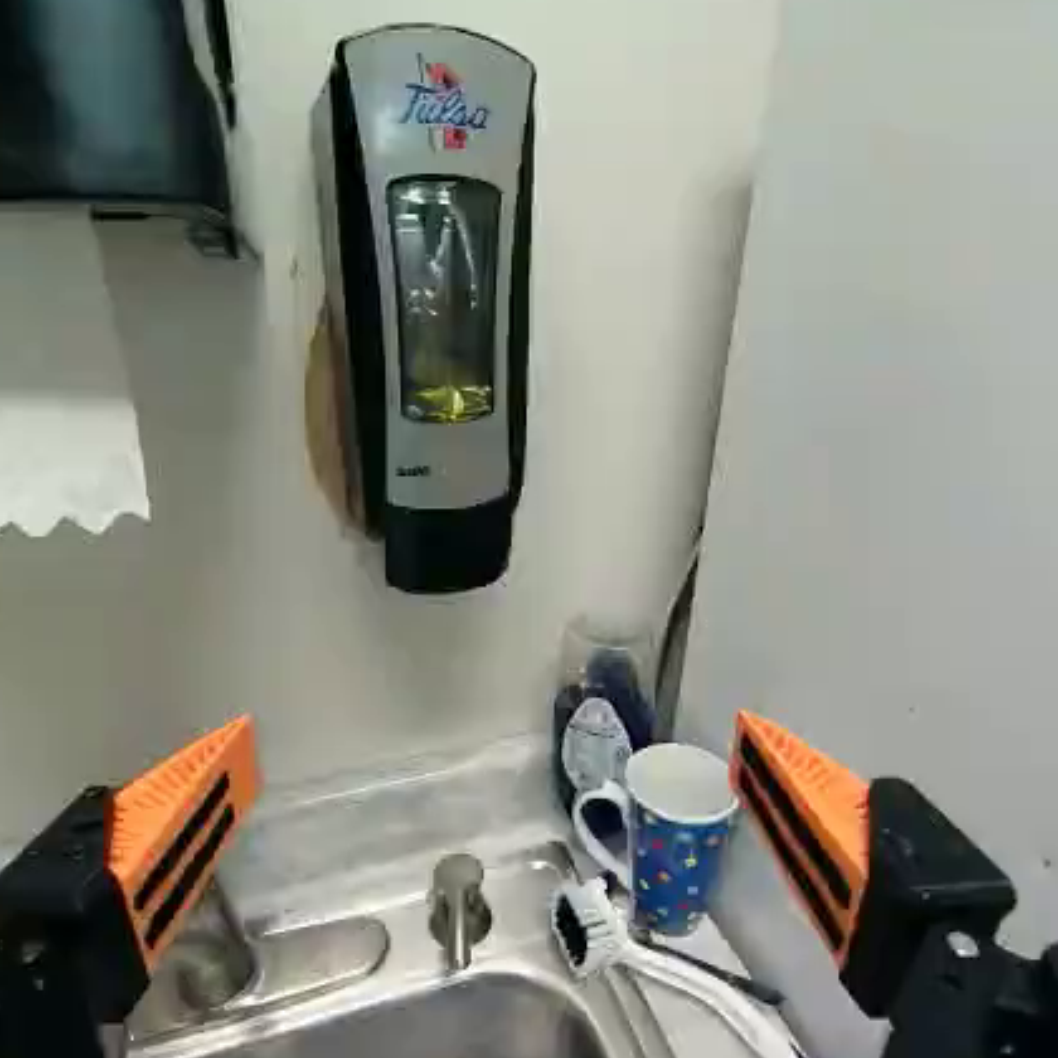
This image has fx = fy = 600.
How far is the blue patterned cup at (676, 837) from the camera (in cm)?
47.5
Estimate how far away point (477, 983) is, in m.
0.482
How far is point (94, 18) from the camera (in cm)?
15.4
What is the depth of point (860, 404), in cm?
35.3
